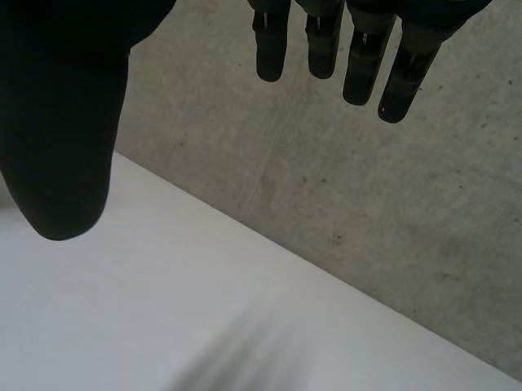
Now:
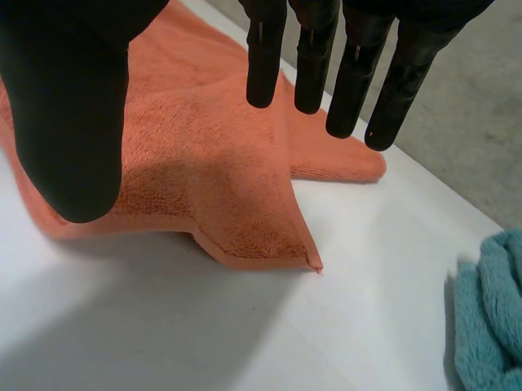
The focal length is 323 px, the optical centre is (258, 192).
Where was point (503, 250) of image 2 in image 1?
out of view
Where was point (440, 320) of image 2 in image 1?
out of view
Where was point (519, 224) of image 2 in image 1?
[503, 358]
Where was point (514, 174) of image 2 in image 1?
[479, 308]
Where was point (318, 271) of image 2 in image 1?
out of view
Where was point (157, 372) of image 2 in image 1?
out of view
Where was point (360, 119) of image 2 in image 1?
[323, 270]
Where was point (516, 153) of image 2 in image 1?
[473, 288]
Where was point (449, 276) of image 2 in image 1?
out of view
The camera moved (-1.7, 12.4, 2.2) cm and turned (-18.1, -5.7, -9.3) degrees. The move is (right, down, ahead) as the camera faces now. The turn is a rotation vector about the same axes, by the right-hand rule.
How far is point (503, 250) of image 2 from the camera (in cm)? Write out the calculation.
Match in image 1: out of view, so can't triangulate
Estimated depth ≈ 28.8 cm
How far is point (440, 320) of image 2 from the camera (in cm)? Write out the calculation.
Match in image 1: out of view, so can't triangulate
Estimated depth ≈ 25.0 cm
